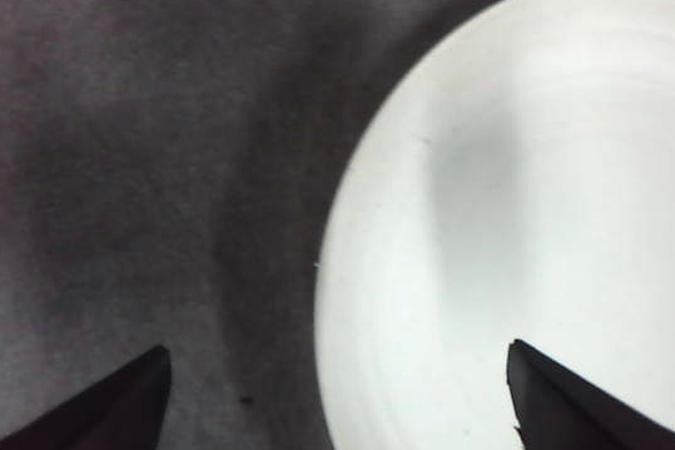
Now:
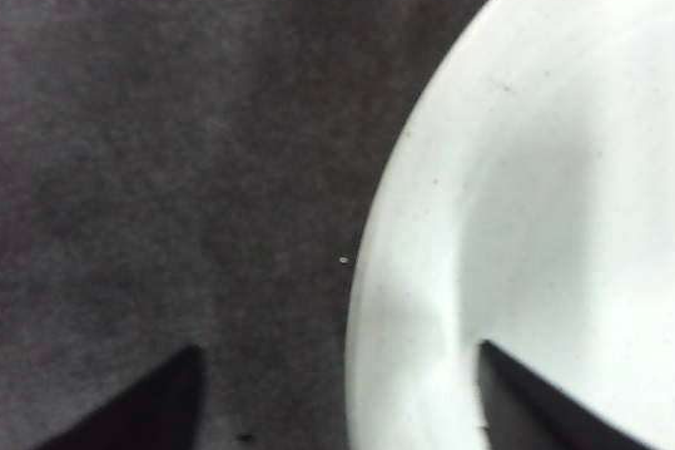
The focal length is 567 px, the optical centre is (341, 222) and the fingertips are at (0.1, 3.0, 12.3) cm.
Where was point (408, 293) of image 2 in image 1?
[362, 289]
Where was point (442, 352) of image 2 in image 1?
[392, 333]
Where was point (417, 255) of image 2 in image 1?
[367, 260]
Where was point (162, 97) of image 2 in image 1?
[187, 150]
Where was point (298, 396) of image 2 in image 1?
[286, 368]
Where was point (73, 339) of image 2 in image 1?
[121, 324]
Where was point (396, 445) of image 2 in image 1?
[357, 404]
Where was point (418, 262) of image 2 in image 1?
[369, 266]
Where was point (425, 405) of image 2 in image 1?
[379, 373]
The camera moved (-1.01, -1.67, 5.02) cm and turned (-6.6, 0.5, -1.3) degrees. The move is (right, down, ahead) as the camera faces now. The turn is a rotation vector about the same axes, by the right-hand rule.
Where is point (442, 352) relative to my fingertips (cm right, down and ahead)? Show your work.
In image 1: (392, 333)
Lens distortion: small
Without the rotation = (392, 333) rotated by (6.6, -0.5, 1.3) degrees = (384, 267)
Parallax in y = 267 - 352 = -85 px
Pixels from centre = 267 - 222 = 45 px
Depth = (focal length × move down - pixels from centre × move ahead) / parallax = (567 × (-1.67) - 45 × 5.02) / (-85) = (-946.89 - 225.9) / (-85) = -1172.79 / (-85) = 13.8 cm
Right of the camera = (x - centre x) × depth / focal length = (442 - 341) × 13.8 / 567 = 2.5 cm
Down from the camera = (y - centre y) × depth / focal length = (352 - 222) × 13.8 / 567 = 3.2 cm
Offset = (right, down, depth) - fingertips = (2.5, 3.2, 13.8) - (0.1, 3.0, 12.3) = (2.4, 0.2, 1.5) cm
Between the fingers? maybe
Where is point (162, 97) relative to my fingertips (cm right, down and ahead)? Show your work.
In image 1: (187, 150)
Lens distortion: small
Without the rotation = (187, 150) rotated by (6.6, -0.5, 1.3) degrees = (181, 78)
Parallax in x = 181 - 162 = 19 px
Pixels from centre = 181 - 341 = -160 px
Depth = (focal length × move right - pixels from centre × move ahead) / parallax = (567 × (-1.01) - (-160) × 5.02) / 19 = (-572.67 - (-803.2)) / 19 = 230.53 / 19 = 12.1 cm
Right of the camera = (x - centre x) × depth / focal length = (162 - 341) × 12.1 / 567 = -3.8 cm
Down from the camera = (y - centre y) × depth / focal length = (97 - 222) × 12.1 / 567 = -2.7 cm
Offset = (right, down, depth) - fingertips = (-3.8, -2.7, 12.1) - (0.1, 3.0, 12.3) = (-3.9, -5.7, -0.2) cm
Between the fingers? no
